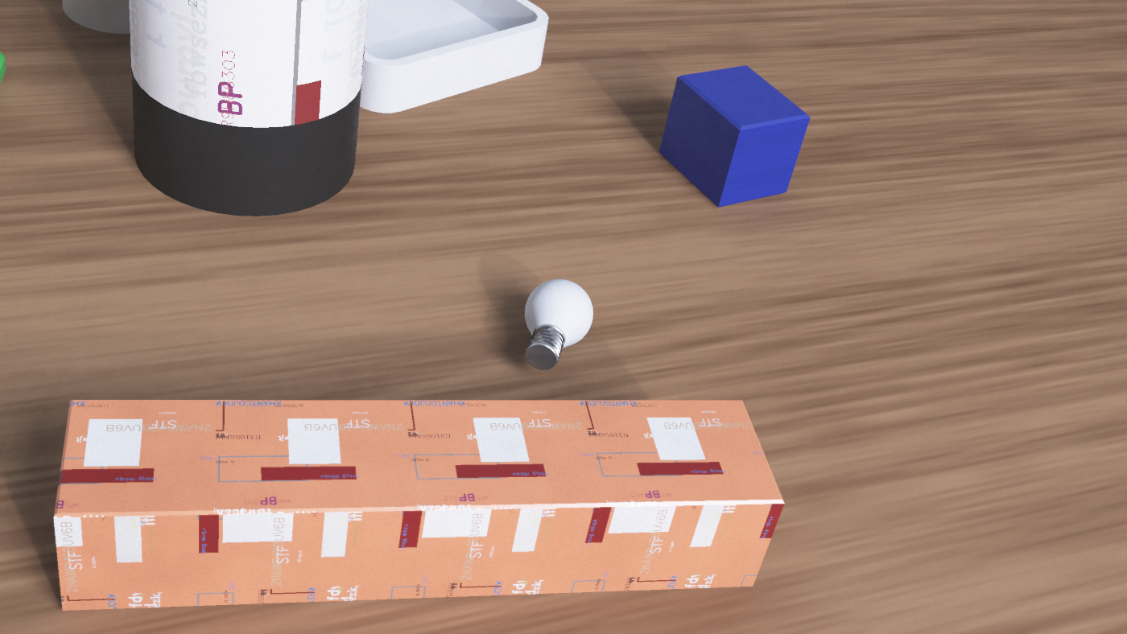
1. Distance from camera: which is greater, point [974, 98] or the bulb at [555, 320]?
Point [974, 98] is further away.
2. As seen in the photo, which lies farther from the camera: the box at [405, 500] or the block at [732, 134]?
The block is deeper.
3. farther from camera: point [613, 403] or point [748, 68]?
Point [748, 68].
